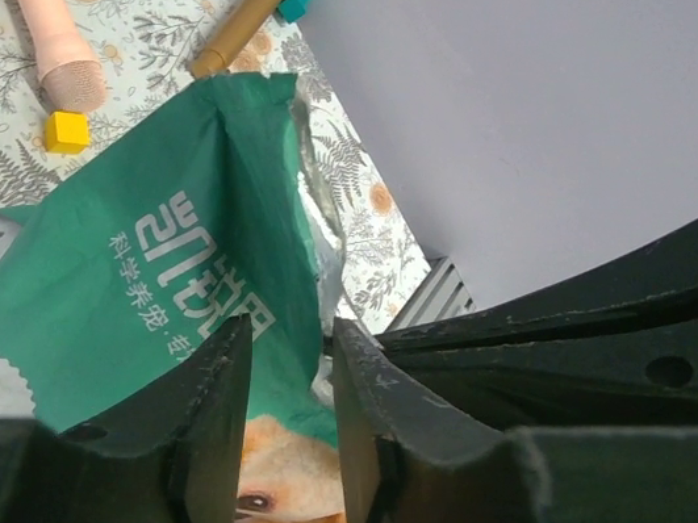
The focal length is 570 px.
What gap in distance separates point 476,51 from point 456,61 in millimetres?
25

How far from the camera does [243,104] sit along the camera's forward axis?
124mm

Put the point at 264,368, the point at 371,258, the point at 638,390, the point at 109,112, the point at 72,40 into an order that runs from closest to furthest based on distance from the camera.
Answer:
1. the point at 638,390
2. the point at 264,368
3. the point at 72,40
4. the point at 109,112
5. the point at 371,258

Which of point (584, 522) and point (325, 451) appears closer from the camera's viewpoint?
point (584, 522)

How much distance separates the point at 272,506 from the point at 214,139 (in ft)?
0.433

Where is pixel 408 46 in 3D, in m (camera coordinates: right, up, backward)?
(0.068, 0.254, -0.672)

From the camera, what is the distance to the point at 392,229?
73.4cm

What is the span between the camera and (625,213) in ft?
2.197

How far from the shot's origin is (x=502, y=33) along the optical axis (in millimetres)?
619

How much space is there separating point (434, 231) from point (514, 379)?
65.6cm

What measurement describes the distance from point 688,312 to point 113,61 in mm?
492

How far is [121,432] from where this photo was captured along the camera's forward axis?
72mm

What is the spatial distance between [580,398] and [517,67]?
0.564m

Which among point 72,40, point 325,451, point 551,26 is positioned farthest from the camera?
point 551,26

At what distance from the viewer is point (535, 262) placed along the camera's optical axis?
75.8 cm

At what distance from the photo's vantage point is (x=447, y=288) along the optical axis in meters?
0.796

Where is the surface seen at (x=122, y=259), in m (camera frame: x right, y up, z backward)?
(-0.060, 0.001, -0.144)

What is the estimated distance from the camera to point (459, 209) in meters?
0.766

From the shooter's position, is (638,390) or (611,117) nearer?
(638,390)

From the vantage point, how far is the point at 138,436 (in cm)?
7.0

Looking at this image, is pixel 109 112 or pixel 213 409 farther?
pixel 109 112

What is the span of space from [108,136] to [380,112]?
373 millimetres

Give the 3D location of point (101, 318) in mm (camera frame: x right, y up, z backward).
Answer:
(-68, -16, -151)
